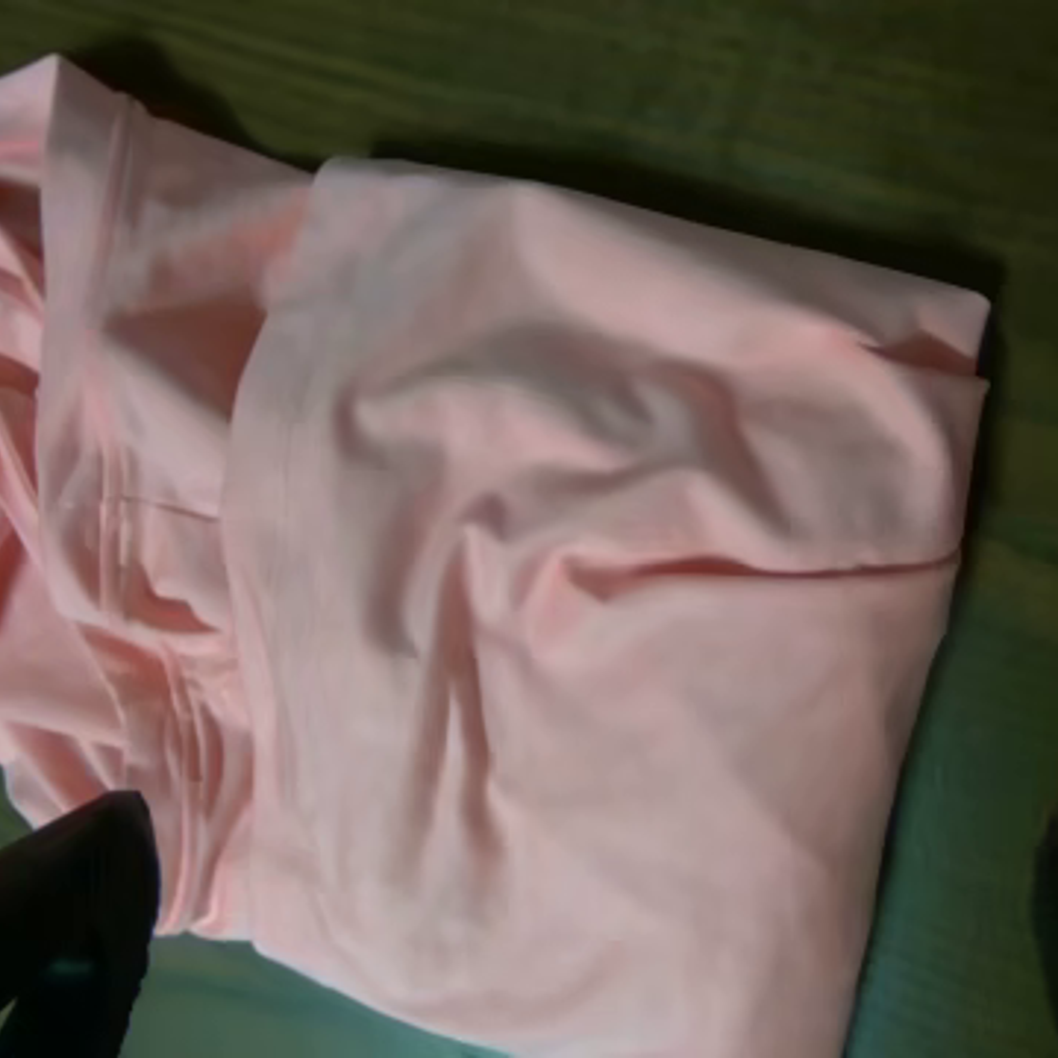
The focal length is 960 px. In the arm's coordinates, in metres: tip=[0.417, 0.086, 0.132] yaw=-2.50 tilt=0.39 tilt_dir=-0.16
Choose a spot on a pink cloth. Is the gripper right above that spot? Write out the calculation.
Pink cloth: at (371, 501)
Spot straight below the gripper: (743, 618)
Gap right in the image ≈ -0.083 m
Gap up in the image ≈ 0.022 m
Image right, in the arm's axes = (cos(yaw), sin(yaw)) = (cos(-2.50), sin(-2.50)) = (-0.801, -0.598)
Image up, in the arm's axes = (-sin(yaw), cos(yaw)) = (0.598, -0.801)
Move = gap right * image right + gap up * image up = -0.083 * (-0.801, -0.598) + 0.022 * (0.598, -0.801) = (0.080, 0.032) m
Goal = tip + move = (0.417, 0.086) + (0.080, 0.032) = (0.497, 0.118) m
Length of the move = sqrt(0.080^2 + 0.032^2) = 0.086 m
Lined up (within 0.02 m)? 0.086 >= 0.02, so no
